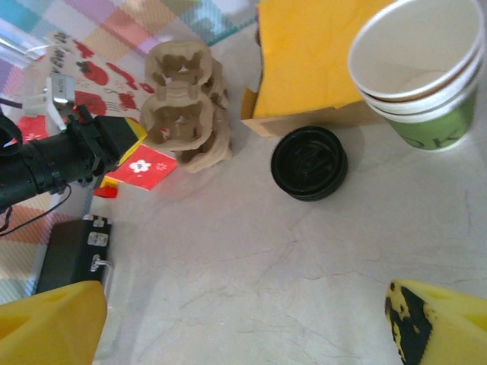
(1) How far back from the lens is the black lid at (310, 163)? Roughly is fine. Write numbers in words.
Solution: thirty-eight centimetres
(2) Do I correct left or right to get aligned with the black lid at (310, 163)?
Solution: right
